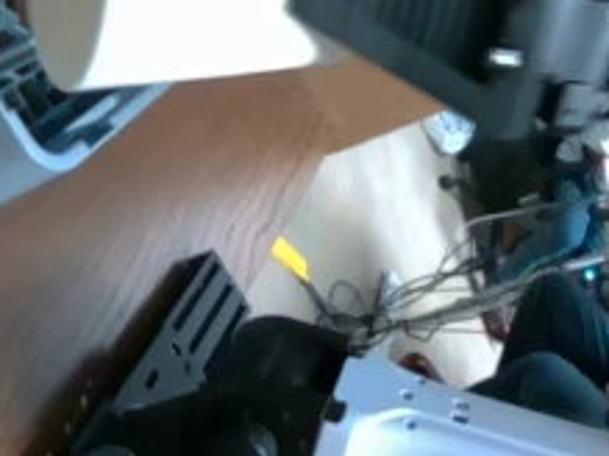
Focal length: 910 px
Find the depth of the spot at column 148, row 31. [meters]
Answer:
I'd say 0.225 meters.
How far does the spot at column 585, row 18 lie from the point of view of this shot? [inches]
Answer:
Its depth is about 9.8 inches.
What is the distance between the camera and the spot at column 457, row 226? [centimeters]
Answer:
That's 406.3 centimeters.
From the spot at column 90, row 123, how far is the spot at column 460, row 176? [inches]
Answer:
I'd say 150.3 inches.
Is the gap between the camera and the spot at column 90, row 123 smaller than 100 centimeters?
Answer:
Yes.
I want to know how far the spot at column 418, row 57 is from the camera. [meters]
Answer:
Around 0.241 meters.
